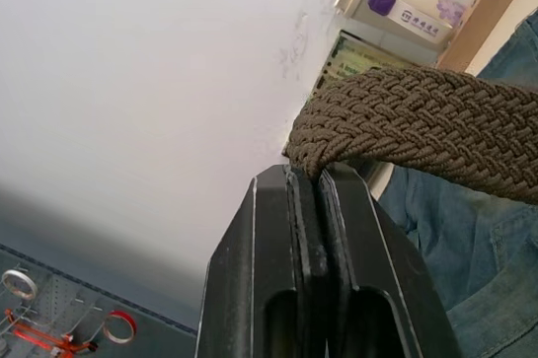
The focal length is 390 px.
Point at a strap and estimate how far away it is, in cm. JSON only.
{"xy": [442, 124], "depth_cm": 8.6}
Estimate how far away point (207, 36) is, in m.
0.686
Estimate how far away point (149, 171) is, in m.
0.841
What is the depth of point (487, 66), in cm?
42.5
